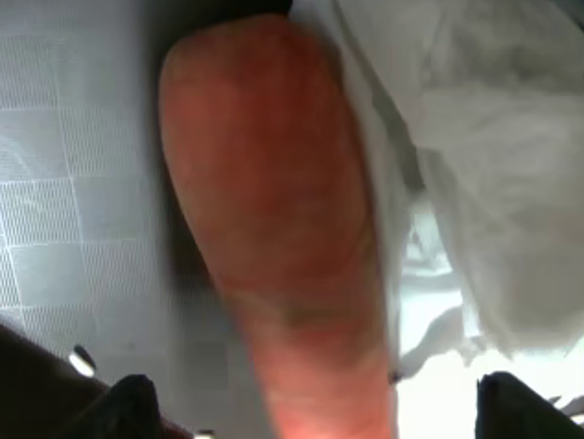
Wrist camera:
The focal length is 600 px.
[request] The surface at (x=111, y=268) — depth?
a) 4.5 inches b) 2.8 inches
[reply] a) 4.5 inches
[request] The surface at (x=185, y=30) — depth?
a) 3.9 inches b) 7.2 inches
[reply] a) 3.9 inches
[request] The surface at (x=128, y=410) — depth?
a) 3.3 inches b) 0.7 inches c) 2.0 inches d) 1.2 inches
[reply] a) 3.3 inches
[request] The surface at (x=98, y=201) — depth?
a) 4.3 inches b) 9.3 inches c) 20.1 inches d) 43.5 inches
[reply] a) 4.3 inches
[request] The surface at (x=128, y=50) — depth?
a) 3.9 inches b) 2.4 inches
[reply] a) 3.9 inches
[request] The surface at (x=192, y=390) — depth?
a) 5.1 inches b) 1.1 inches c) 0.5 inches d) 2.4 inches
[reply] a) 5.1 inches
